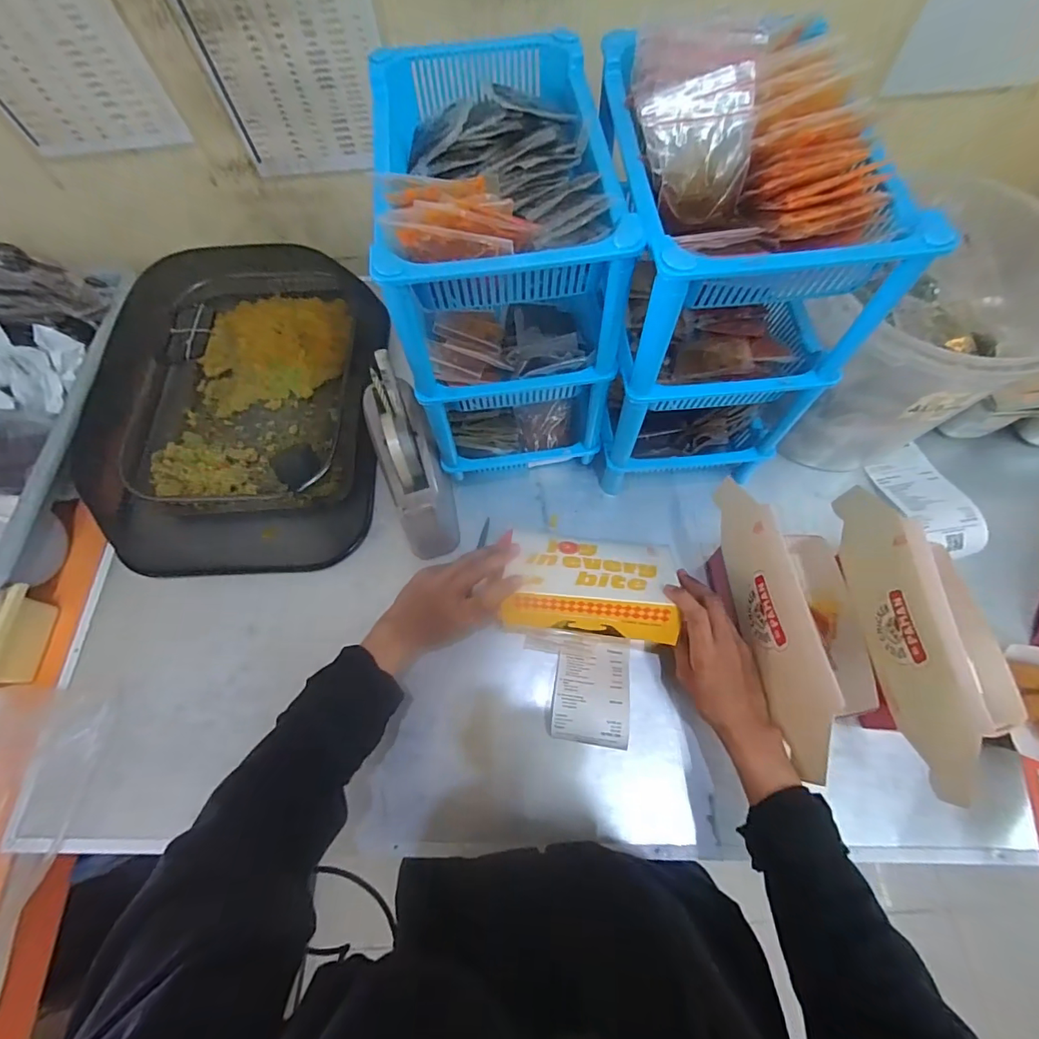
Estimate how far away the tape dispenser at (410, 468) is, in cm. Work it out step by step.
Edges: (374, 354), (448, 555)
Physical size ~ 25.9 cm
Size in pixels = sqrt((448 - 374)**2 + (555 - 354)**2) = 214 px
Focal length ~ 480 px
Depth = focal length * physical size / size in pixels = 480 * 25.9 / 214 = 58.1 cm
